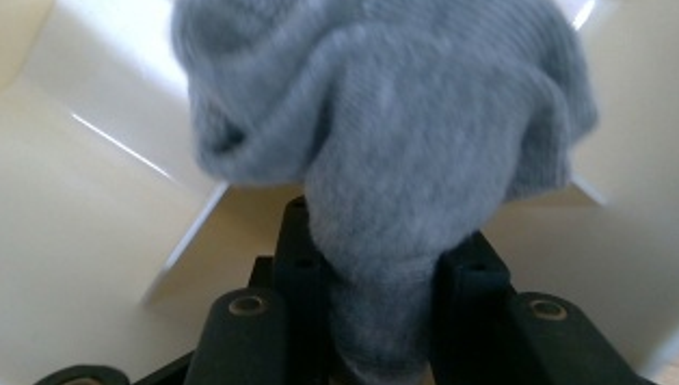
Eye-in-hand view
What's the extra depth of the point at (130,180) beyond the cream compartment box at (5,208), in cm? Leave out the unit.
3.4

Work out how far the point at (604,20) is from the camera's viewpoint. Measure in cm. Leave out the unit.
11.9

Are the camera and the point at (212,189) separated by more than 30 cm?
Nope

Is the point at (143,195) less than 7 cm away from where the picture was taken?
Nope

